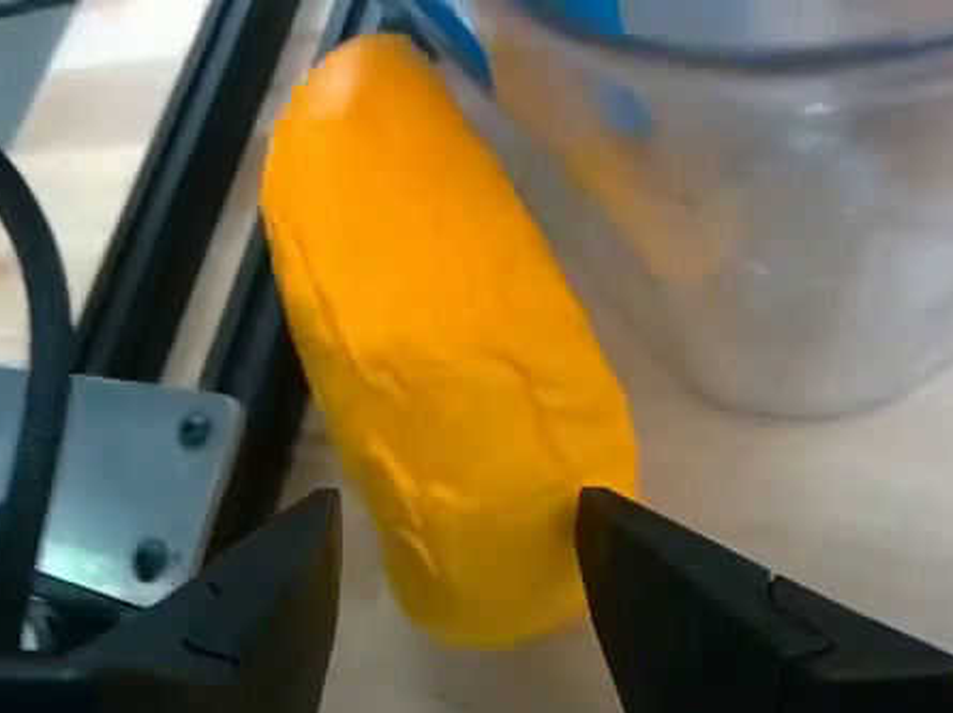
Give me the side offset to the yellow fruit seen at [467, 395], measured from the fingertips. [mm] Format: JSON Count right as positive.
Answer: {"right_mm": 1}
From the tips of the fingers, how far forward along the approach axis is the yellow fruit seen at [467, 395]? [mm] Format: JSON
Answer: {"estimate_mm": 10}
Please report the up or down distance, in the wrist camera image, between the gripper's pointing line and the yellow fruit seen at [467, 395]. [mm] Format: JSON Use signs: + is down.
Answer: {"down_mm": -16}
